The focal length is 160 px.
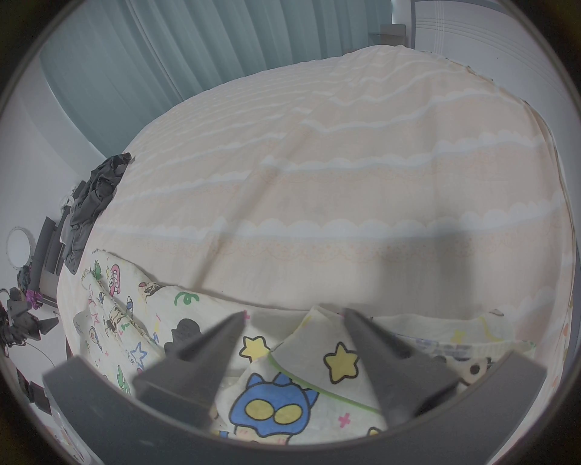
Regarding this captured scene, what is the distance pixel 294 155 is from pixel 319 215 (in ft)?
0.270

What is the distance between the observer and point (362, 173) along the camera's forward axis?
5.25 inches

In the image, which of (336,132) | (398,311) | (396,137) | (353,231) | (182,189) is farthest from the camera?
(182,189)

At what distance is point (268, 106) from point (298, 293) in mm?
357

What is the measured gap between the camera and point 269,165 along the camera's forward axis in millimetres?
162

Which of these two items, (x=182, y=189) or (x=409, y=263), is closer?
(x=409, y=263)

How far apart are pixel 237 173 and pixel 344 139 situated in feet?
0.438

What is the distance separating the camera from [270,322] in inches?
3.94

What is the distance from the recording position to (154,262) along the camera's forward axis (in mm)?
149

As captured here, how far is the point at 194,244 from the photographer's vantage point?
146 mm

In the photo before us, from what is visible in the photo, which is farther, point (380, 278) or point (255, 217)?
point (255, 217)

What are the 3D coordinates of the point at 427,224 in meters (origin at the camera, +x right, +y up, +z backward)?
(0.104, 0.007, -0.095)

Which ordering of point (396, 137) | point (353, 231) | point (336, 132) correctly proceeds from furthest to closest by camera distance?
1. point (336, 132)
2. point (396, 137)
3. point (353, 231)

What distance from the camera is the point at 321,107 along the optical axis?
0.201 meters

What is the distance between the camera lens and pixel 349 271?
10.3cm

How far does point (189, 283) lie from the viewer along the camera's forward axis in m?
0.121

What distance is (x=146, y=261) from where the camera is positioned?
15.3 centimetres

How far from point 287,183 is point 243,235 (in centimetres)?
6.5

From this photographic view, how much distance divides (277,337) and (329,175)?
142 millimetres

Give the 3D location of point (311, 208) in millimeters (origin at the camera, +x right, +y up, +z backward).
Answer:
(18, 21, -132)

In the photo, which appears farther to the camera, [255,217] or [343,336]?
[255,217]

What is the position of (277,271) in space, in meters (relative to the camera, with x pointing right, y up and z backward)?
(-0.009, -0.029, -0.116)

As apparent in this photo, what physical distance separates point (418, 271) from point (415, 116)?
18.2cm
